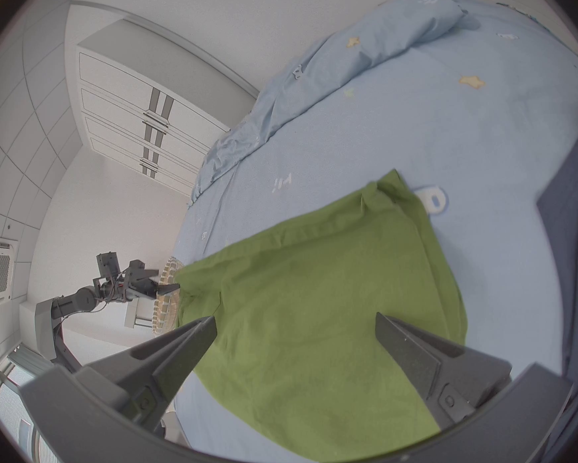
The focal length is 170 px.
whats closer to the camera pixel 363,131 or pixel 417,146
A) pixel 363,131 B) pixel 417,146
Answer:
B) pixel 417,146
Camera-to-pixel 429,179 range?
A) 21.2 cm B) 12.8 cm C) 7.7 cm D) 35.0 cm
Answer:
B) 12.8 cm
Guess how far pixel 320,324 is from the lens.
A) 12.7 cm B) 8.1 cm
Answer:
A) 12.7 cm
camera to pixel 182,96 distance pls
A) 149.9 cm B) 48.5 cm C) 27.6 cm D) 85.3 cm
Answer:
D) 85.3 cm
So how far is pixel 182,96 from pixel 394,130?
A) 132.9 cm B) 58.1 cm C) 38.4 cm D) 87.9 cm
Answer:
A) 132.9 cm
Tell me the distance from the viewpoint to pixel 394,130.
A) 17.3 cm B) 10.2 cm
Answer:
A) 17.3 cm
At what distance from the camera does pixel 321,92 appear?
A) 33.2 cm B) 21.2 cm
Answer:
A) 33.2 cm
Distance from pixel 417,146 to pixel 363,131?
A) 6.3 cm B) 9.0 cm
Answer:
B) 9.0 cm
